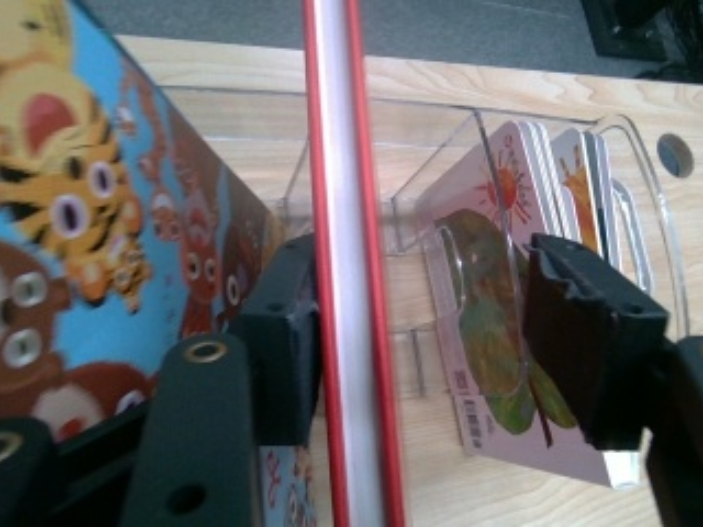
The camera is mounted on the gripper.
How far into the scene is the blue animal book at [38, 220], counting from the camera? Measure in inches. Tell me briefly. It's about 3.5 in away.
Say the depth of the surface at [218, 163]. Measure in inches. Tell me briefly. 7.5 in from the camera.
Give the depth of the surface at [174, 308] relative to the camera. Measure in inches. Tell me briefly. Roughly 5.4 in.
